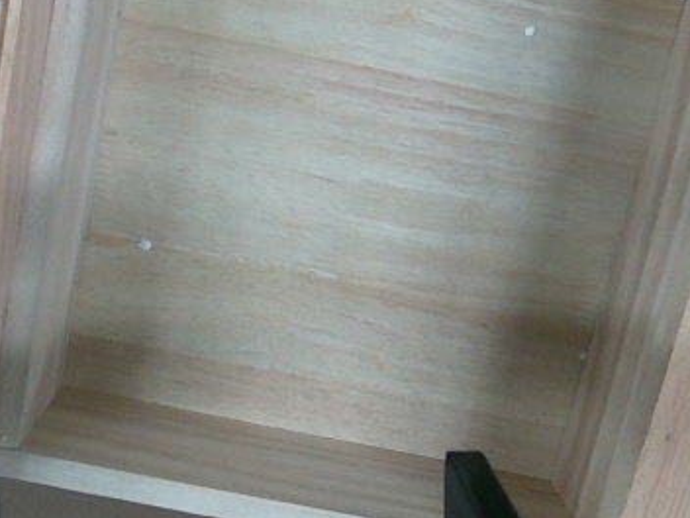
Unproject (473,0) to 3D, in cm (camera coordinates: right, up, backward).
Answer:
(5.9, 12.0, -35.1)

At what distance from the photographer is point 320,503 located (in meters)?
0.34

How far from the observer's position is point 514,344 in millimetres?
398

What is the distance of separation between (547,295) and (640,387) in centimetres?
10.6

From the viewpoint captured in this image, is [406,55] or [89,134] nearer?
[89,134]

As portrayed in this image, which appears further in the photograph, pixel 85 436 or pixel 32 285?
pixel 85 436

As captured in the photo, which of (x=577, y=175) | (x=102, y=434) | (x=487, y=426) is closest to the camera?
(x=102, y=434)

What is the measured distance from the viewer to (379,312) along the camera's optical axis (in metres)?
0.39

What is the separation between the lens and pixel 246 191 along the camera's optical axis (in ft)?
1.20

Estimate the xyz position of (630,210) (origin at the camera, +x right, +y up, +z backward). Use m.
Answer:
(0.137, 0.024, -0.382)

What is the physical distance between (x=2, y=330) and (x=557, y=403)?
27.2cm

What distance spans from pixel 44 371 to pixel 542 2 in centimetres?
28.6

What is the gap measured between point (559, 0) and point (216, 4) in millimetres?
160

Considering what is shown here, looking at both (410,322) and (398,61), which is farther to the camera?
(410,322)

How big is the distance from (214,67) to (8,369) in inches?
6.37

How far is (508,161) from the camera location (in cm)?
37.3

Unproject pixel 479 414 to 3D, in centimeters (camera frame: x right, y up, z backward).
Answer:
(6.7, -7.9, -40.6)

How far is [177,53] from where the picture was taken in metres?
0.34

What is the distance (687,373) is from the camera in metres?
0.28

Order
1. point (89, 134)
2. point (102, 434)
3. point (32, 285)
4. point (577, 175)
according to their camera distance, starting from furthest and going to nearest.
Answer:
point (577, 175) → point (102, 434) → point (89, 134) → point (32, 285)

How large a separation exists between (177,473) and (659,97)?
0.925 ft

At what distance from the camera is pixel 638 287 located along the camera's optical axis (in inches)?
13.55

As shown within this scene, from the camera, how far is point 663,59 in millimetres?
366
